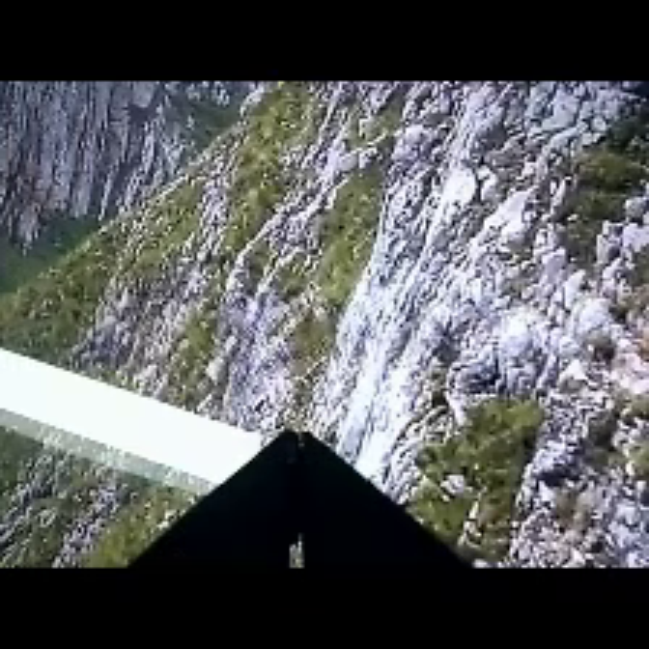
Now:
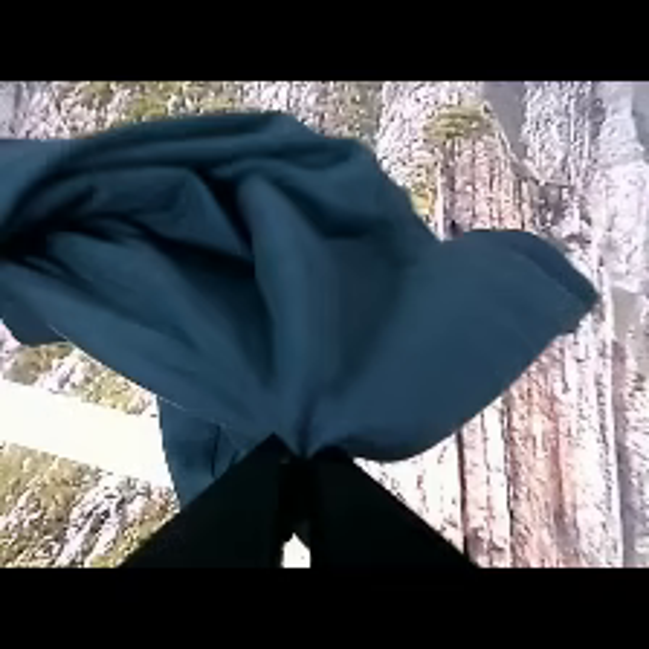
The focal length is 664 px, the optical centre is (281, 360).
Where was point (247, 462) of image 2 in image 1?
on the gripper
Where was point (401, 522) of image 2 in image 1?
on the gripper
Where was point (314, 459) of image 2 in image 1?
on the gripper
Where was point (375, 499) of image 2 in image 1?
on the gripper
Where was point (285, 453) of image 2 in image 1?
on the gripper
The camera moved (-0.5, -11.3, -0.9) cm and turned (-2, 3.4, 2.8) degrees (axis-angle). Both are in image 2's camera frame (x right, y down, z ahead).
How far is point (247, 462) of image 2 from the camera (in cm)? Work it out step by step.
Same point in image 1: it moves with the camera, so can't triangulate
Estimated depth ~ 14.2 cm
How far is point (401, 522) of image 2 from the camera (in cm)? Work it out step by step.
Same point in image 1: it moves with the camera, so can't triangulate
Estimated depth ~ 11.4 cm
